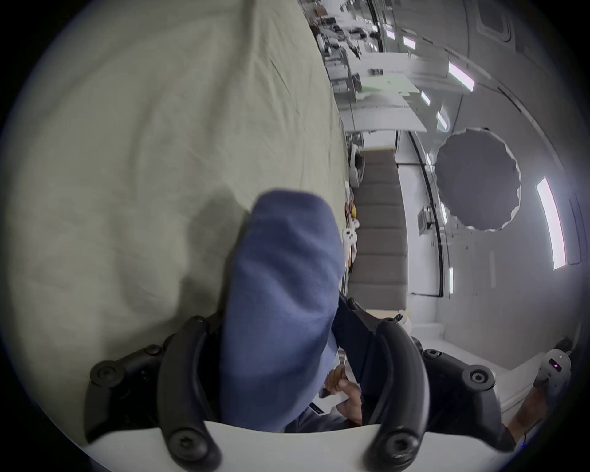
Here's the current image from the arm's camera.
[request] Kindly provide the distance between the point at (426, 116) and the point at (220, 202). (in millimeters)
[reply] 8499 mm
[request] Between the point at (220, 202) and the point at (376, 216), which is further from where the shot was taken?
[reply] the point at (376, 216)
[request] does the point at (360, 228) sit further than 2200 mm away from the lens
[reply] no
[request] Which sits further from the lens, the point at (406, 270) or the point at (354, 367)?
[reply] the point at (406, 270)
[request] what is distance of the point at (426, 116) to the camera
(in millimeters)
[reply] 4588 mm
